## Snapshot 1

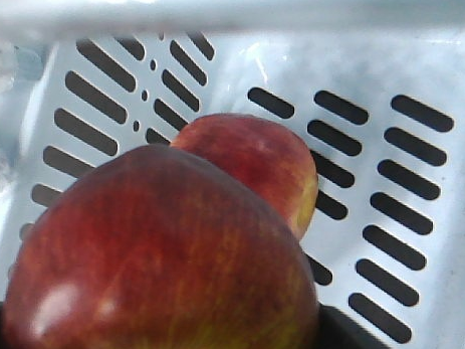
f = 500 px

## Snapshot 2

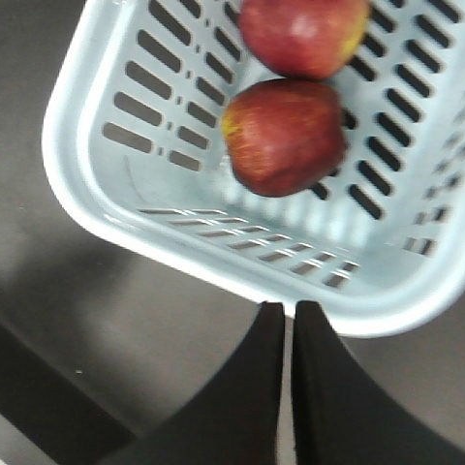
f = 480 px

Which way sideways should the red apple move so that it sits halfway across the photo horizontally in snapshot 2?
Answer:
left
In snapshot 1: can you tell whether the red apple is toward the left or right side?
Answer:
left
